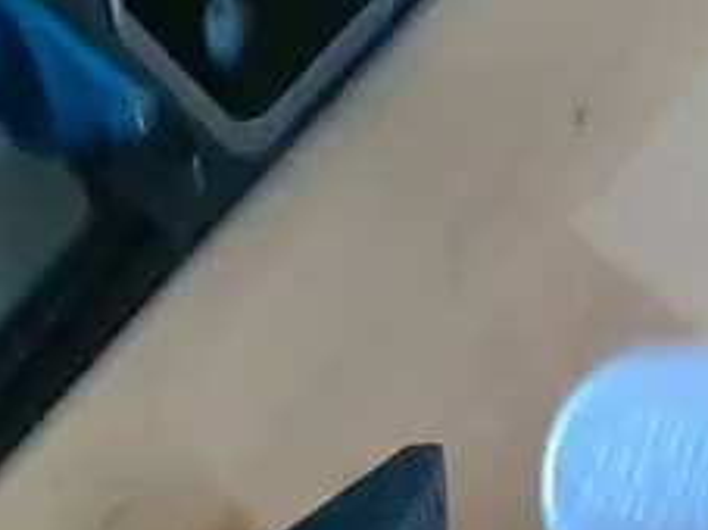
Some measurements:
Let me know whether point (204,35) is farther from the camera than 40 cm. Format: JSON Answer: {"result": false}
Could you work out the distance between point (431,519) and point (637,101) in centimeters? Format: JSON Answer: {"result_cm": 10.4}
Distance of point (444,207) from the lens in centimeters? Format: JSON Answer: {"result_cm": 17.7}
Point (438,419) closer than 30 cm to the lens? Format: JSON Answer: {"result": true}
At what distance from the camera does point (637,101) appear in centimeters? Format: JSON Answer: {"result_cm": 17.2}
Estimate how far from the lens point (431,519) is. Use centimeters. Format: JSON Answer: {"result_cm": 9.3}
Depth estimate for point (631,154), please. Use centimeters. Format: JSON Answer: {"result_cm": 16.9}
